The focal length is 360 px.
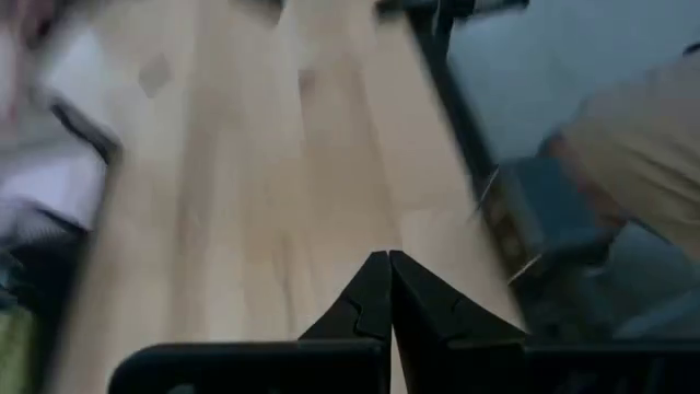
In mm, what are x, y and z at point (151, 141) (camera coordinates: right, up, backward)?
(-145, 43, -253)

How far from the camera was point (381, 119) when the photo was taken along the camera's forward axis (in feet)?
0.736

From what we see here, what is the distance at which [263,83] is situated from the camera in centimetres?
26.0

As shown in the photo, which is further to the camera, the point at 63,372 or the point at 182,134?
the point at 182,134

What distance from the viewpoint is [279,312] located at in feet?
0.589

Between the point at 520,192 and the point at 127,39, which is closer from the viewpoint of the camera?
the point at 520,192

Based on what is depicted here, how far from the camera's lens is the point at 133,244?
0.215m

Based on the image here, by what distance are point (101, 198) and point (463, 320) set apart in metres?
0.257

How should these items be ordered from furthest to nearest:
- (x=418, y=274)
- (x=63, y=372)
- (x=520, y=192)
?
(x=63, y=372) > (x=520, y=192) > (x=418, y=274)

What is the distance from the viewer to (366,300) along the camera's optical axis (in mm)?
73

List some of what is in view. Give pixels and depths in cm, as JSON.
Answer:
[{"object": "bench", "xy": [275, 186], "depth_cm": 21.6}]

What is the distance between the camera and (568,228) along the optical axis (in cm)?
12.2

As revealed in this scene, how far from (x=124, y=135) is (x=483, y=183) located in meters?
0.252

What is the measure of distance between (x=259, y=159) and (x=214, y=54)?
0.403 feet

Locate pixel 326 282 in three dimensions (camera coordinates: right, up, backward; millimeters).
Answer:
(-14, -42, -182)

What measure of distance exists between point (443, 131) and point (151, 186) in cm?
19.2

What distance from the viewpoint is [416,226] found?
0.188 meters

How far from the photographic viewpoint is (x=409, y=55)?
0.247 m
